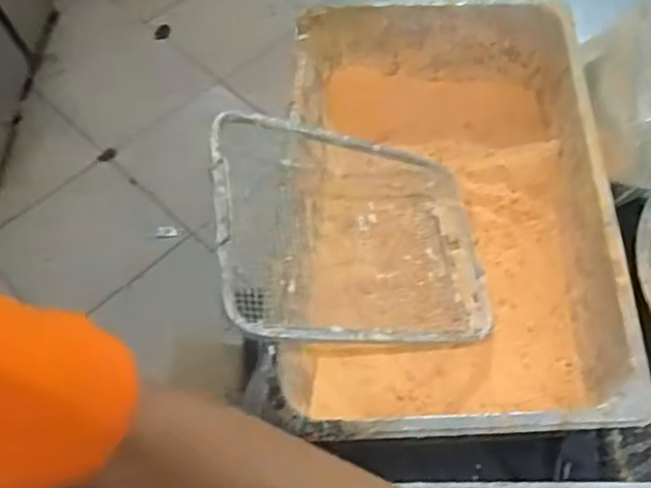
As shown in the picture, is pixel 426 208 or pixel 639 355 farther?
pixel 426 208

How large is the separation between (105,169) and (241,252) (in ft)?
4.93

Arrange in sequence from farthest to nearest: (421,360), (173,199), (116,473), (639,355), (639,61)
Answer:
(173,199) → (421,360) → (639,61) → (639,355) → (116,473)

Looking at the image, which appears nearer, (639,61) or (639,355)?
(639,355)

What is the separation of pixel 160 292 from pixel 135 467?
1434 millimetres

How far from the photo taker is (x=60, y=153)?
203.0 cm

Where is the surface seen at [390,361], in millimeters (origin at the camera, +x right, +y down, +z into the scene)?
(73, 125, 692)

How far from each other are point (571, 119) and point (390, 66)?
25.6 cm

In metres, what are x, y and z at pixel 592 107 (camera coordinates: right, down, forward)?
(0.295, -0.150, 0.674)

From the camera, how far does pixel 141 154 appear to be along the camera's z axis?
1.98 metres

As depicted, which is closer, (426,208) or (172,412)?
(172,412)

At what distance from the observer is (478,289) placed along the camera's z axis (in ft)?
2.28

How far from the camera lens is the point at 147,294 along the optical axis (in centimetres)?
181.2

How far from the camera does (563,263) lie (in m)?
0.71

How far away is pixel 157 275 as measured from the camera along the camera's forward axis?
1.82 meters

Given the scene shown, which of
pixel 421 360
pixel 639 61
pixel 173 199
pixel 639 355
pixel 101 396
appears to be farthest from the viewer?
pixel 173 199

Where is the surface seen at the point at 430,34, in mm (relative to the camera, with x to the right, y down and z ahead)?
(134, -260, 798)

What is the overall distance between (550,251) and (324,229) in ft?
0.86

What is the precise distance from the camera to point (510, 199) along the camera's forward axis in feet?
2.52

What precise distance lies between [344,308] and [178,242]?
1.21 m

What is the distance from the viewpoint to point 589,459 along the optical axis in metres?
0.62

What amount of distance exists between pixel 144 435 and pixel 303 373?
0.820 ft

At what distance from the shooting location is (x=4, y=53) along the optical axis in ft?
5.70
